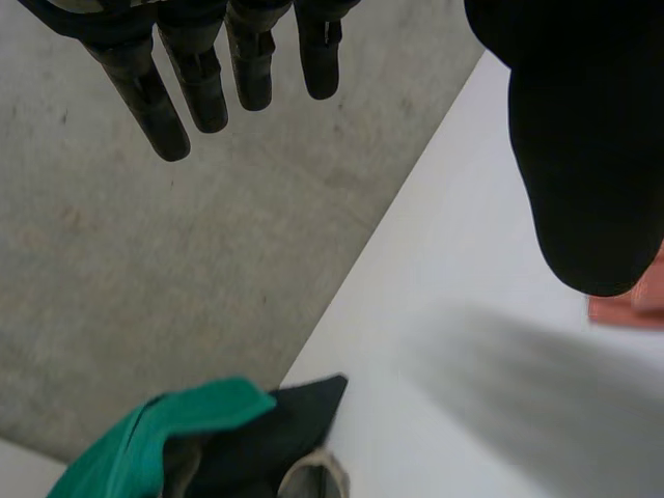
From the camera, how far is point [272, 462]? About 393 millimeters
I need to know which of point [320, 255] and point [448, 197] is farther from the camera. Point [320, 255]
If I'm looking through this camera, how far away is point [363, 464]? About 373 millimeters
Along the viewing direction, how far away is point [391, 307]? About 501 millimeters
distance from camera to point [396, 302]? About 495 millimeters
